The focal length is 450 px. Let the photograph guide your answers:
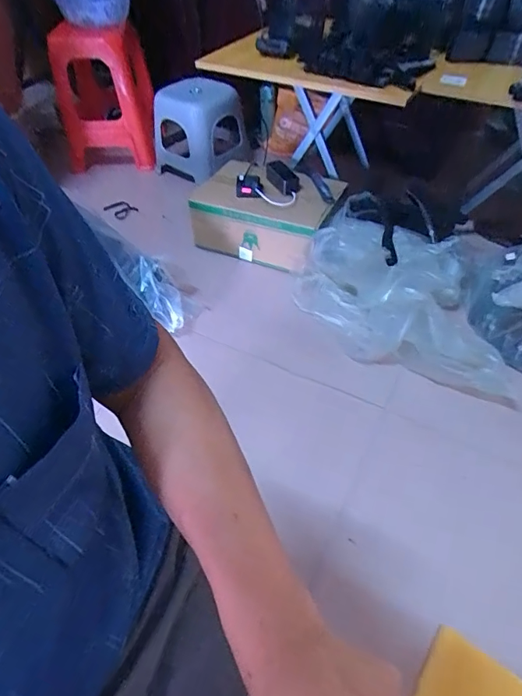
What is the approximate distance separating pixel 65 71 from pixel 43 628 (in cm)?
190.2

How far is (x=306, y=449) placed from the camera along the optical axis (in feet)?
3.337

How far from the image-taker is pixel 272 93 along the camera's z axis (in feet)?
5.680

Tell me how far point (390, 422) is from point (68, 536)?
0.864m

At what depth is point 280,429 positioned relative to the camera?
41.83 inches

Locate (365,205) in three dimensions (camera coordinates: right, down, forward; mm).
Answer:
(311, -421, 1335)

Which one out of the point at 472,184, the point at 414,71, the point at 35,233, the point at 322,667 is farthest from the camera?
the point at 472,184

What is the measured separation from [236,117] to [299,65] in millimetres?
651

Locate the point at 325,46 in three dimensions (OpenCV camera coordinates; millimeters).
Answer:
(166, -781, 1164)

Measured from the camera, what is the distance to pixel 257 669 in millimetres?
274

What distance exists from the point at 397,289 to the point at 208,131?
989 mm

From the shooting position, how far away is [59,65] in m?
1.639

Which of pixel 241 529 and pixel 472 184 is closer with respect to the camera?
pixel 241 529

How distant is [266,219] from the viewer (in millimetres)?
1305

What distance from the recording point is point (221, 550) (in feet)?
0.997

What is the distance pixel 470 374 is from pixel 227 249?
793 mm

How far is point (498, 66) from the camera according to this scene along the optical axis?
115.6 cm

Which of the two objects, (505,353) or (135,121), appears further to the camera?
(135,121)

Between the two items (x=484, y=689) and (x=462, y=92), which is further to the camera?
(x=462, y=92)

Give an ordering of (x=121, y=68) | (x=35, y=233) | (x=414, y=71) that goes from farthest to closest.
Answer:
1. (x=121, y=68)
2. (x=414, y=71)
3. (x=35, y=233)

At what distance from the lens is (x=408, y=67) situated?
98.7 cm

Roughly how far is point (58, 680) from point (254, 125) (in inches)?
74.36

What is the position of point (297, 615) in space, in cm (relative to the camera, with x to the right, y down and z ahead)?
(2.3, 17.0, 28.7)
